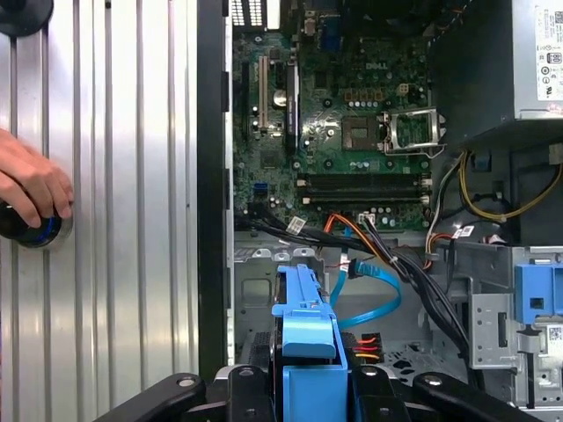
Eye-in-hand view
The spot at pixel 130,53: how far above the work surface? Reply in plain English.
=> It's 0.0 cm up.
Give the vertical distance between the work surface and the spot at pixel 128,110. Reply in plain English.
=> It's 0.0 cm up.
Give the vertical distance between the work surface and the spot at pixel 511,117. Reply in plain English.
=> Its height is 15.1 cm.
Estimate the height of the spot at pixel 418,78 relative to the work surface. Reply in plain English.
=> It's 1.6 cm up.
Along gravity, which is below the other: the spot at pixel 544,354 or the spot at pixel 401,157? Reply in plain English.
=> The spot at pixel 401,157 is lower.
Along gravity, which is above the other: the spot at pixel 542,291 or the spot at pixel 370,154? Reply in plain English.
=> It's the spot at pixel 542,291.
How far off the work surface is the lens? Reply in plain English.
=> The camera is at 43.8 cm.
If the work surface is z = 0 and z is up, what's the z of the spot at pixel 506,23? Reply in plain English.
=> It's 14.6 cm up.
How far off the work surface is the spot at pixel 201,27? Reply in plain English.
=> Its height is 17.5 cm.
